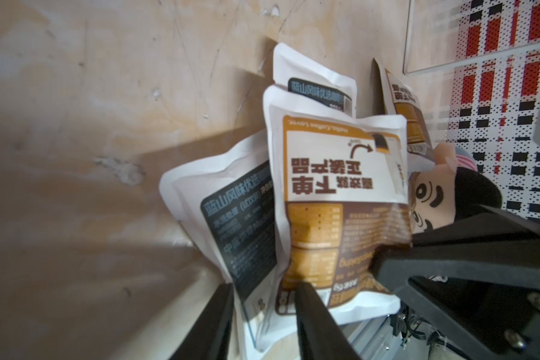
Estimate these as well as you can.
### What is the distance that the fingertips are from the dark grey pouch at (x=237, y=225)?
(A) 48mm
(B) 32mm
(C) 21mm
B

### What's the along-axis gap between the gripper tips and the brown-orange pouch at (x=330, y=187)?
23mm

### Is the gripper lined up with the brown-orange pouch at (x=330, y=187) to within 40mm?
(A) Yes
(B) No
B

